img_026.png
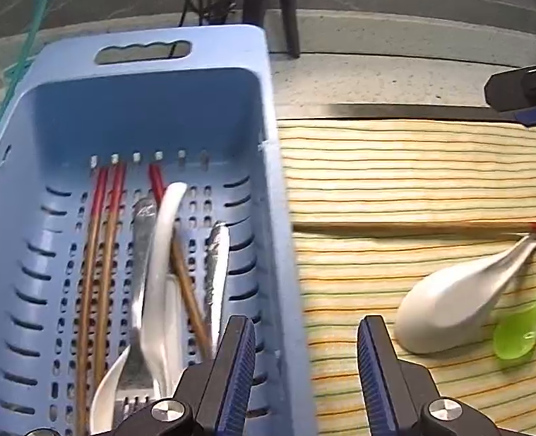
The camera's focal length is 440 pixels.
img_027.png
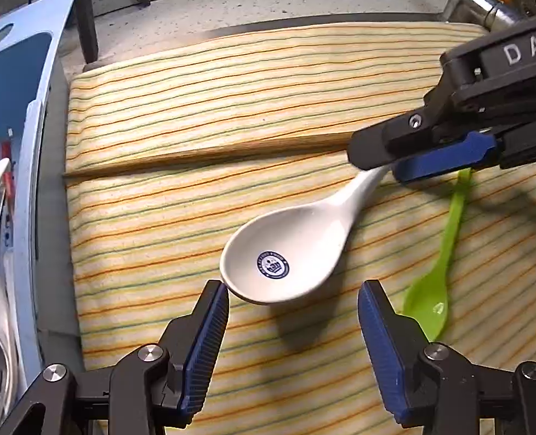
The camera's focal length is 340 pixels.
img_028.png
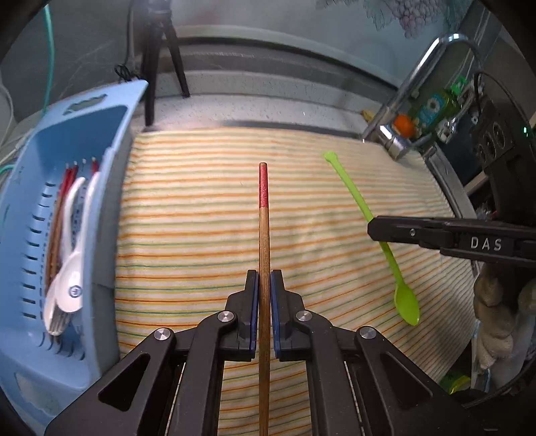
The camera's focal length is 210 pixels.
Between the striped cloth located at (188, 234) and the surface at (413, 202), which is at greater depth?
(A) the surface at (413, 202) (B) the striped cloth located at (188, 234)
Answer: (A)
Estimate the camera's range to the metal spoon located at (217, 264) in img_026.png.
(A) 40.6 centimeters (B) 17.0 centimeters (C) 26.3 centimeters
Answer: (C)
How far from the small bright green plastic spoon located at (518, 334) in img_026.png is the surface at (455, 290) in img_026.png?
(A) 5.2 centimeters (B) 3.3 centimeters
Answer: (A)
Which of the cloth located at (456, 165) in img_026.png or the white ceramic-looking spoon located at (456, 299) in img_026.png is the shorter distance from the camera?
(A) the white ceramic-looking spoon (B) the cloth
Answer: (A)
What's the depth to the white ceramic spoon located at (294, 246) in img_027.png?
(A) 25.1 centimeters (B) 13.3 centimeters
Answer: (B)
